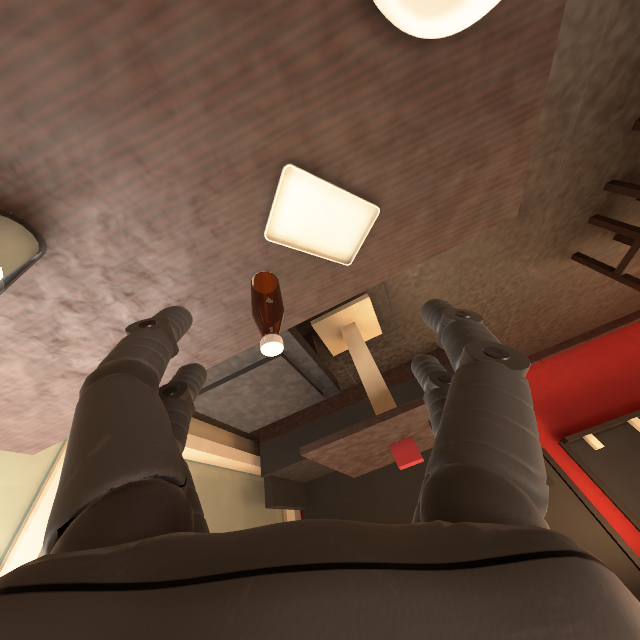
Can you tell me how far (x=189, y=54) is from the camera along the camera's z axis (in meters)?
0.25

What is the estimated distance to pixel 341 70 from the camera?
0.945 ft

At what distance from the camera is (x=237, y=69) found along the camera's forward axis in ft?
0.88

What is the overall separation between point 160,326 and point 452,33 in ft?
1.50

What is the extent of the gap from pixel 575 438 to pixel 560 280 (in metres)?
1.59

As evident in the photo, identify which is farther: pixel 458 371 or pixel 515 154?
pixel 515 154

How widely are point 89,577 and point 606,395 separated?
4.11 meters

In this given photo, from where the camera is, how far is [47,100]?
0.25 metres

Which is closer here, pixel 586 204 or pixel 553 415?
pixel 586 204

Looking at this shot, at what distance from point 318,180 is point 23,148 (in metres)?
0.36

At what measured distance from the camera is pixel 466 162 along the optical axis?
0.40 m

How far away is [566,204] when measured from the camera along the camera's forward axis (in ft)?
4.77

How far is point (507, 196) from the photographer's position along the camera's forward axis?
46.4cm

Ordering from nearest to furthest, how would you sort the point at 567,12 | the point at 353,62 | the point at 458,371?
the point at 458,371 < the point at 353,62 < the point at 567,12

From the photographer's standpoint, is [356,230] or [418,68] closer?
[418,68]

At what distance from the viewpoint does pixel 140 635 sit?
21 millimetres

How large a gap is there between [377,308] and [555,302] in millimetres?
1939

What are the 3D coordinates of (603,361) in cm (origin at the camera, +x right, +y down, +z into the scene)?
(334.2, 48.9, 269.6)

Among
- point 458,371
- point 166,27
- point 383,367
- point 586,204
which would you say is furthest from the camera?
point 383,367

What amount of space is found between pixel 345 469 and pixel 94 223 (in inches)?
55.83

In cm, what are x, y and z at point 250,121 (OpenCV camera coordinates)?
(-9.1, -26.1, 30.0)

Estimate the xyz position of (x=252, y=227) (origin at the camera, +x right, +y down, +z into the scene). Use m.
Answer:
(-0.115, -0.158, 0.390)

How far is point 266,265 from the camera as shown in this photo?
44.3 centimetres
